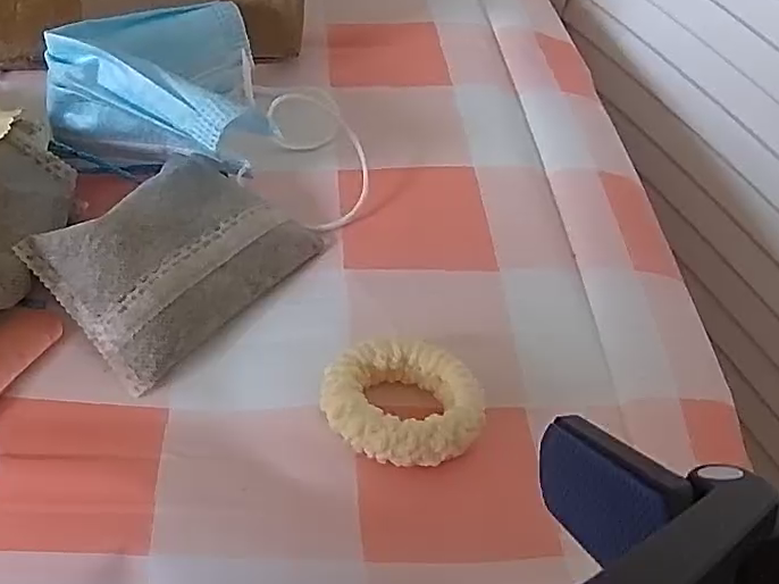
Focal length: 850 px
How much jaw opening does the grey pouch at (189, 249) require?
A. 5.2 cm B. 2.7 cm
A.
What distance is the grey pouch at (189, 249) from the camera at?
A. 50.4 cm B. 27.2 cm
B.
